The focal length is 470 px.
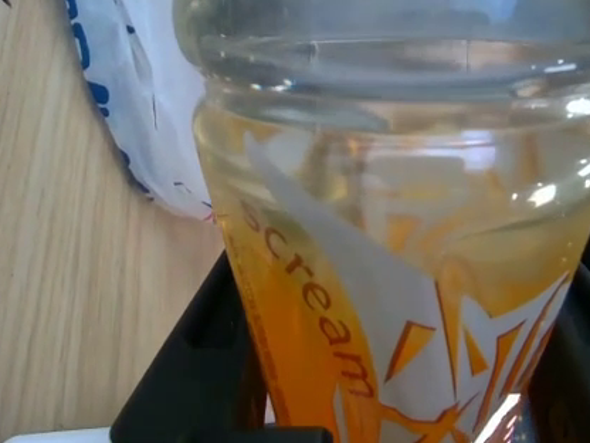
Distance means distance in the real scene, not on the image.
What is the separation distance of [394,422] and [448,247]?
0.03 metres

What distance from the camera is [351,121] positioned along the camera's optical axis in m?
0.06

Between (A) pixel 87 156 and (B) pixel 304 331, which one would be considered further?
(A) pixel 87 156

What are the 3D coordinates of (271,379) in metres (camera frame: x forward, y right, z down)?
(0.082, -0.004, 0.028)

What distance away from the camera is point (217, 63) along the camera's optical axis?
0.230 ft

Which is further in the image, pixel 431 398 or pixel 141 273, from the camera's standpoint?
pixel 141 273

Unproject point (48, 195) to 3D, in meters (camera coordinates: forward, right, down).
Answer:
(0.175, -0.085, -0.009)

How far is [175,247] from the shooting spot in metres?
0.27

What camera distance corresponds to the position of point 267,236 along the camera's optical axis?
69 mm

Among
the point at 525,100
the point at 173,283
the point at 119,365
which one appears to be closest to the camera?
the point at 525,100

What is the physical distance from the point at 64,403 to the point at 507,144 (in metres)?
0.16

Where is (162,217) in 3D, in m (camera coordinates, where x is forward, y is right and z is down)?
(0.255, -0.068, -0.002)

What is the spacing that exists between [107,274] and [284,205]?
0.16 metres

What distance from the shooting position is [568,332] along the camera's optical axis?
0.07 metres

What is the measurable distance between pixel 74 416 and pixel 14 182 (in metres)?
0.08

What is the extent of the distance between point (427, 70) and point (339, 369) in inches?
1.83

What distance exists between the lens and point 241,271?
0.252 ft

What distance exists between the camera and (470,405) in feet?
0.24

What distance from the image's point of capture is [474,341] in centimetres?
6.7

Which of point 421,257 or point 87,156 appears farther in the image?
point 87,156

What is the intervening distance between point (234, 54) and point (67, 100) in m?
0.15

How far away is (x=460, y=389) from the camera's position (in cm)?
7.0

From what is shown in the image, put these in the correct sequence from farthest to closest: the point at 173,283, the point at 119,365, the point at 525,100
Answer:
the point at 173,283
the point at 119,365
the point at 525,100
